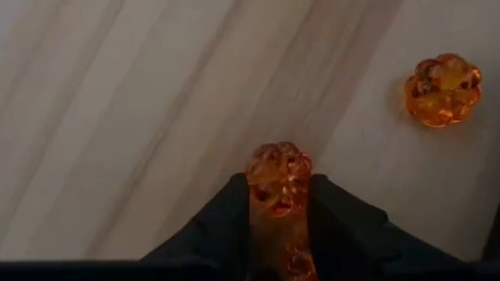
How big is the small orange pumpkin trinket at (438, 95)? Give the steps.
Real size: about 2.2 cm
Endpoints: (421, 121), (464, 60)
Size in pixels = sqrt((464 - 421)^2 + (121 - 60)^2) = 75 px
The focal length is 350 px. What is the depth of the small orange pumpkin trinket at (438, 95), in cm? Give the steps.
Depth = focal length * real size / size in pixels = 350 * 2.2 / 75 = 10.3 cm
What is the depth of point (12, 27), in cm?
12.4
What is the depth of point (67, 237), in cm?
11.8
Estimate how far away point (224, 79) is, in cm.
12.1
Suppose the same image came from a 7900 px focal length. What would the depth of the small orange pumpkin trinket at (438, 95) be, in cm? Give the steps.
Depth = focal length * real size / size in pixels = 7900 * 2.2 / 75 = 231.7 cm
